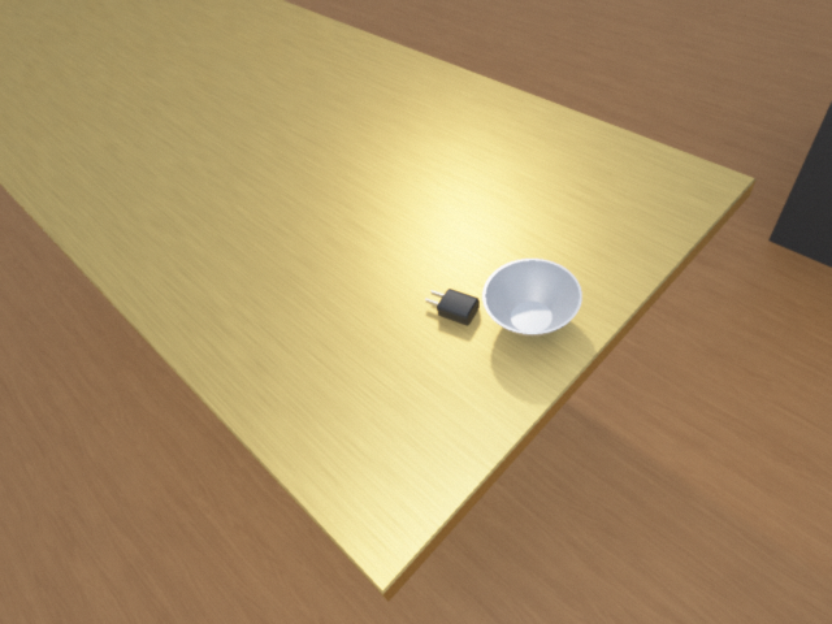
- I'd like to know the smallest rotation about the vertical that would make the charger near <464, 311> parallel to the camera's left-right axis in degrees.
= 30
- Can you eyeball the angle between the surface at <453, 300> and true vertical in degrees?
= 89
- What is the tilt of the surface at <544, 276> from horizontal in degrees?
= 56
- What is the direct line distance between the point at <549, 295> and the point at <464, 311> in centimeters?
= 9.2
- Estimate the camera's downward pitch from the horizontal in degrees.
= 51
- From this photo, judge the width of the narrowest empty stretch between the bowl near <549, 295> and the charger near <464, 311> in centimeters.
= 1.9
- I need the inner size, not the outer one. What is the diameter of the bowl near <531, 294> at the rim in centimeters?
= 9.4
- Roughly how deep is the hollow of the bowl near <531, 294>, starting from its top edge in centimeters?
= 3.7
